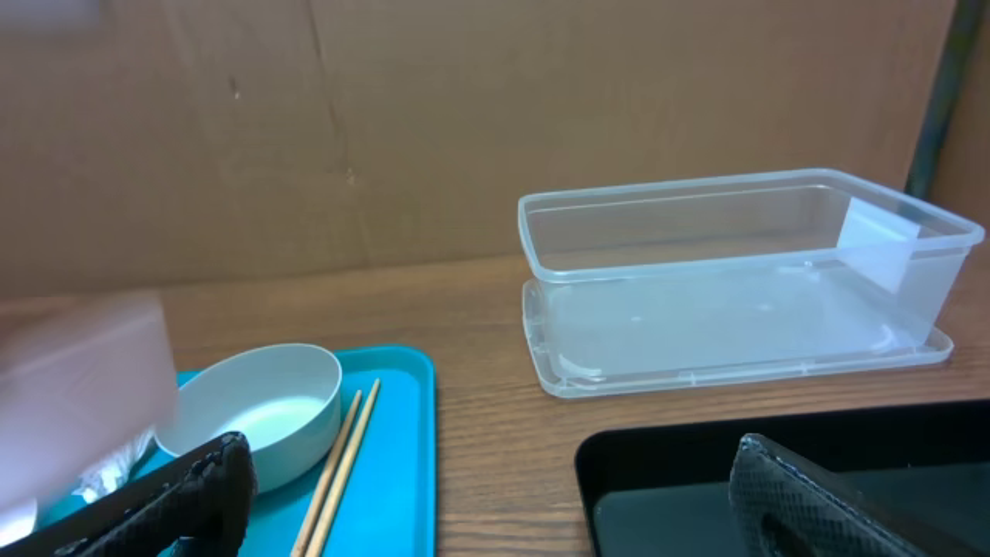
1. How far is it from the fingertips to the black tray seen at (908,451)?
Approximately 0.326 m
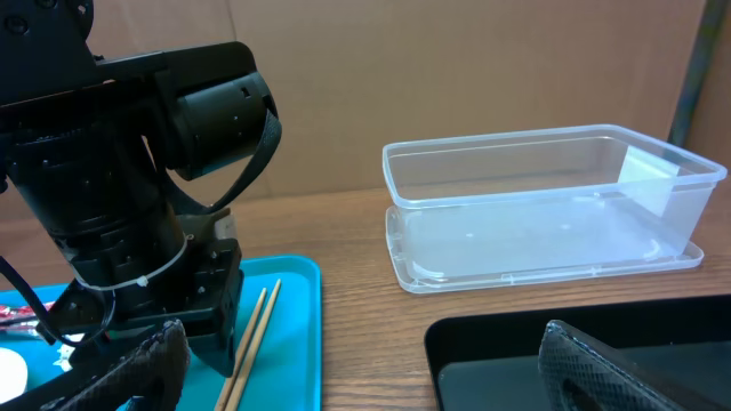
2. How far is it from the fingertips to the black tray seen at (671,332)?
Approximately 0.328 m
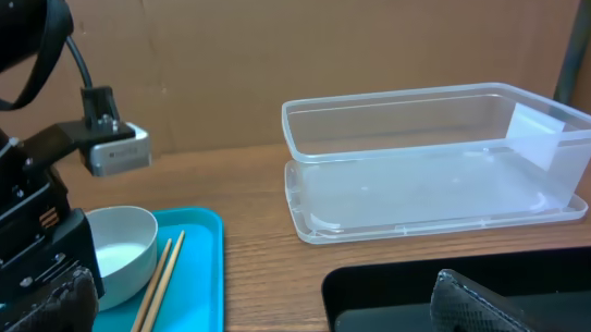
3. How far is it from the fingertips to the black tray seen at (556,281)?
Approximately 0.328 m
